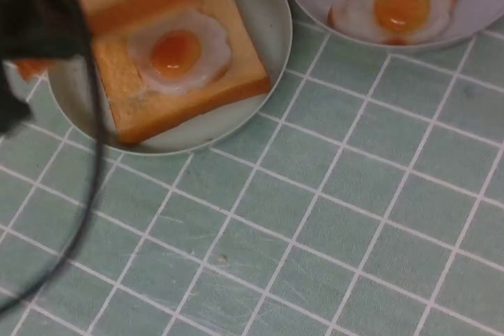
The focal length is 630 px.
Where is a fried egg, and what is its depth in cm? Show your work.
Position in the image: (177, 50)
Edge pixels: (138, 69), (227, 36)
Apparent size = sqrt((227 - 138)^2 + (69 - 36)^2) = 95 px
Real size: about 6.9 cm
Distance = focal length * real size / apparent size = 630 * 6.9 / 95 = 45.8 cm
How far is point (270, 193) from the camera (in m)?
0.444
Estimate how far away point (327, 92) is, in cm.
46.2
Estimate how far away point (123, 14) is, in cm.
43.2
